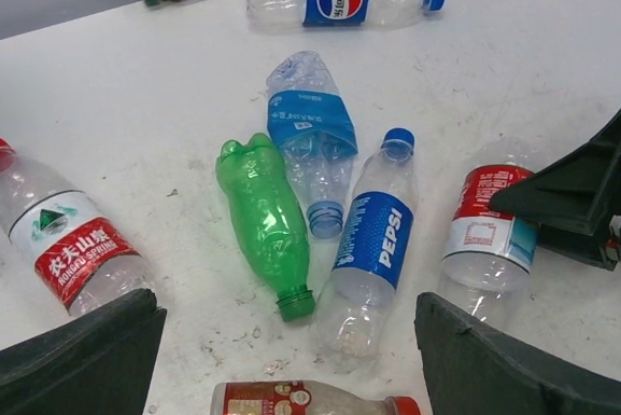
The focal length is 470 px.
Knock the red cap at [406, 405] into the bottle at [89, 265]: which way does the bottle at [89, 265] go on camera, right or left? Left.
From the viewpoint of someone looking back toward the camera, is the red cap at [406, 405] left of the bottle at [89, 265]? Yes.
